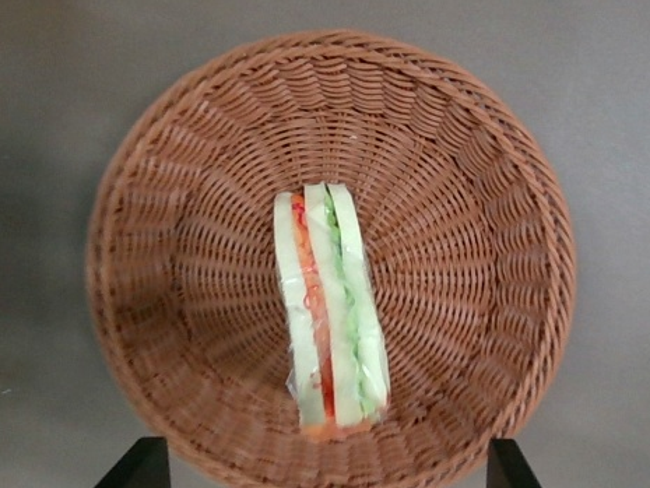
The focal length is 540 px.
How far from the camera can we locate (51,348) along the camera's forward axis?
40.9 centimetres

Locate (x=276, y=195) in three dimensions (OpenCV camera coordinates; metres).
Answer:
(-0.031, -0.031, 0.355)

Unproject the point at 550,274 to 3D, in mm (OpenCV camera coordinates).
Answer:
(133, 18, 309)

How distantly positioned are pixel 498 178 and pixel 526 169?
2.8 centimetres

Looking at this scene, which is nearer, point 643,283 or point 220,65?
point 220,65

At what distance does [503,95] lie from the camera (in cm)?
35.0

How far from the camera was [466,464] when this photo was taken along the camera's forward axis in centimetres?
32.6

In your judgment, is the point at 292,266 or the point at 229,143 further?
the point at 229,143

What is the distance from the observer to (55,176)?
39.1 centimetres

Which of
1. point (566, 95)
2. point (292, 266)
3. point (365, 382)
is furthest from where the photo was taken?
point (566, 95)

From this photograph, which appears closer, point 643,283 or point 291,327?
point 291,327

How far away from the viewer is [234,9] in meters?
0.363

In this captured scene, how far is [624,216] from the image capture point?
1.150 feet

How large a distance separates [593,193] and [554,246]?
0.077 meters

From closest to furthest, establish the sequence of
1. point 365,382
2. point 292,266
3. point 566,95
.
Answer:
point 365,382 < point 292,266 < point 566,95

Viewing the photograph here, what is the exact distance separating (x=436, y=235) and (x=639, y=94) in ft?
0.528

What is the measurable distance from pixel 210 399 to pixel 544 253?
0.239 metres

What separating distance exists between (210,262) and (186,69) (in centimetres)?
12.8

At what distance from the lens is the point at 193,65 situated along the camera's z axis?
370 millimetres

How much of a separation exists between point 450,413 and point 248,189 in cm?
20.0

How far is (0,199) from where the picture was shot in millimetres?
397

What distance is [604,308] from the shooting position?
0.360 meters

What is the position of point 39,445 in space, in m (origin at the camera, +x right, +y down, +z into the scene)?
(-0.215, 0.153, 0.421)
